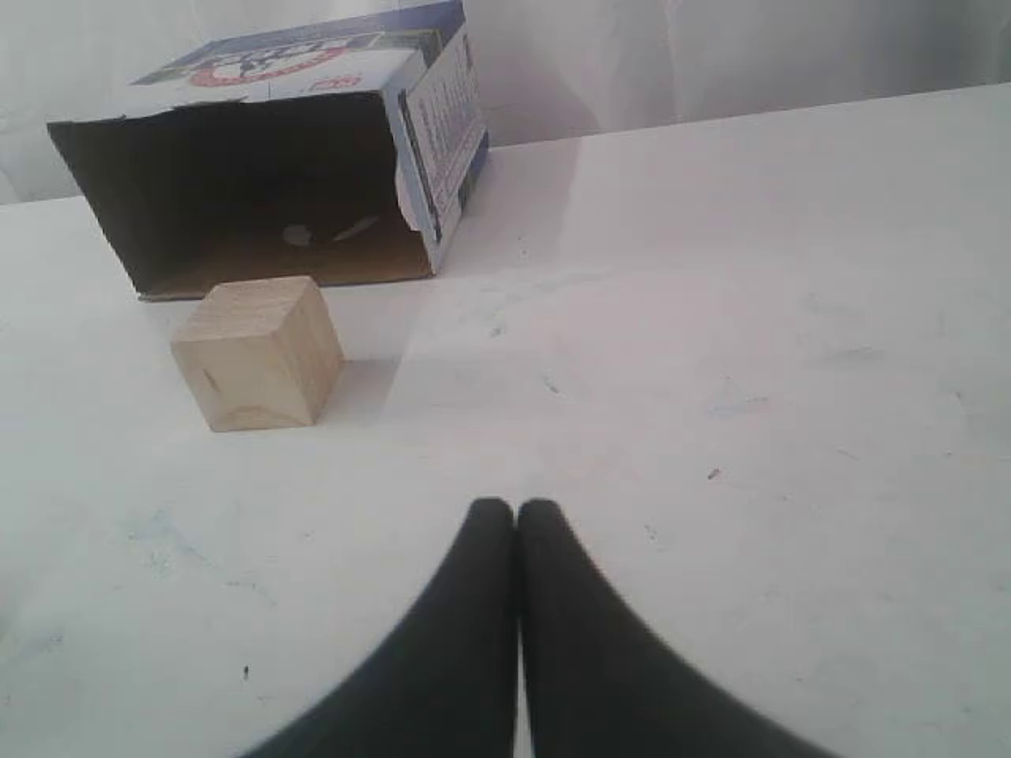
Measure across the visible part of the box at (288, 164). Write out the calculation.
Actual size ~ 28.8 cm
Opposite edges: (88, 200), (485, 130)
Apparent size = sqrt((485 - 88)**2 + (200 - 130)**2) = 403 px
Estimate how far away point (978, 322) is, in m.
0.398
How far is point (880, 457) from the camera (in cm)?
33.9
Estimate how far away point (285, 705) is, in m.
0.285
